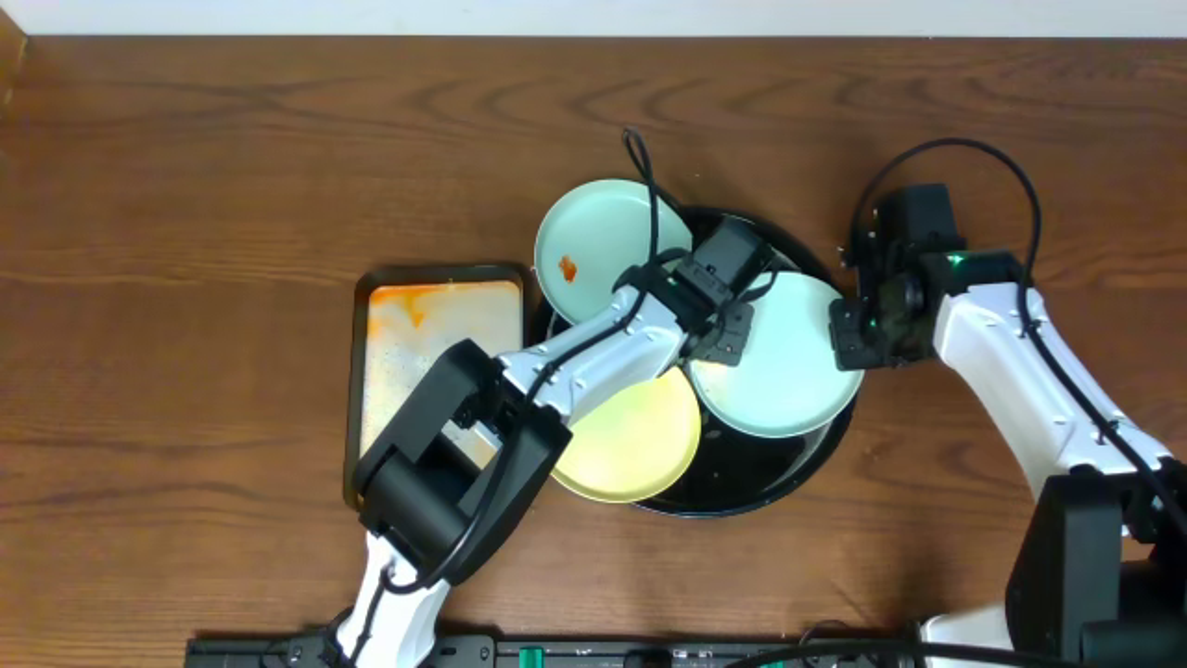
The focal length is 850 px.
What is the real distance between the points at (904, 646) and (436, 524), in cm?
43.6
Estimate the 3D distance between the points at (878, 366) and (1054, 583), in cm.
35.8
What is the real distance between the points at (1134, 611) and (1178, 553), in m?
0.048
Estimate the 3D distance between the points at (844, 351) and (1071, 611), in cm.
36.9
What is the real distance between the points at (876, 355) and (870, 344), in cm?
1.6
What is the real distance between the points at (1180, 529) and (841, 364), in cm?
34.5
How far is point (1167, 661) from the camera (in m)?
0.447
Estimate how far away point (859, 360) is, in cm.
78.3
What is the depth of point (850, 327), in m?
0.789
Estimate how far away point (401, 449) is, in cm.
50.5
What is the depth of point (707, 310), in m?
0.664
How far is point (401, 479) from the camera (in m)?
0.506
